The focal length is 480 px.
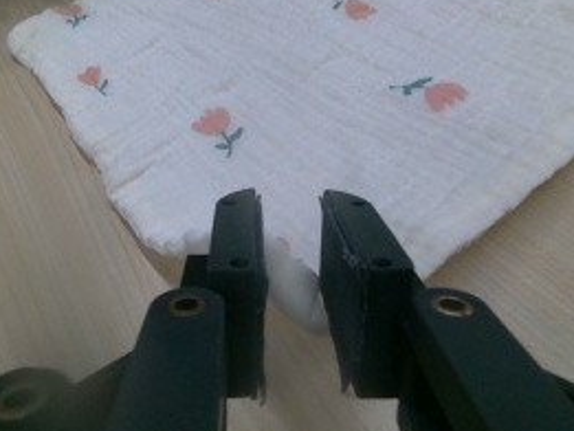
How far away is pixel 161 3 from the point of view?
26.9cm

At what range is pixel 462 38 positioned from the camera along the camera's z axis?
0.222m

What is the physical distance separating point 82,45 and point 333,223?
0.225 meters

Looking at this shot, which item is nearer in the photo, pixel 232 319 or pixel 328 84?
pixel 232 319

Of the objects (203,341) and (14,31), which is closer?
(203,341)

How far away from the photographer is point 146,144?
8.00 inches

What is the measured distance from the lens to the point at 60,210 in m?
0.194

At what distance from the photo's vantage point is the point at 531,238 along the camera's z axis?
16.2cm

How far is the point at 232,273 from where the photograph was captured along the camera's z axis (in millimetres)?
76

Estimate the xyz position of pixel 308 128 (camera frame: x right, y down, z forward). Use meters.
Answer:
(0.009, -0.036, 0.196)

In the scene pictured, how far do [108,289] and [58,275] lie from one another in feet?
0.076

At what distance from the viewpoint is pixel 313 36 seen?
232mm

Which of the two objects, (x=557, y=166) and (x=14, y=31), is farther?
(x=14, y=31)

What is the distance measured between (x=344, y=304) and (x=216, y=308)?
26mm

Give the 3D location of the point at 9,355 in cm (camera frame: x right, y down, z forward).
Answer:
(-9.6, 4.8, 15.8)

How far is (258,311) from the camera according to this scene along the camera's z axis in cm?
7.8

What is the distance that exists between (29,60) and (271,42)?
0.141 metres

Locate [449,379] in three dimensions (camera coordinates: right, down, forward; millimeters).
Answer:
(20, 20, 61)

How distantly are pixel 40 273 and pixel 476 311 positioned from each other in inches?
6.32

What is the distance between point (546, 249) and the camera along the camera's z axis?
15.9 centimetres

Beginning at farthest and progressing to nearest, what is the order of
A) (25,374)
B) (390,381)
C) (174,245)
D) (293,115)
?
(293,115) → (174,245) → (390,381) → (25,374)

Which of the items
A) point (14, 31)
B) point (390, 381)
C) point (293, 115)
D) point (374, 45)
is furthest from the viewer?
point (14, 31)

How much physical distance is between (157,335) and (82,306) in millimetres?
118
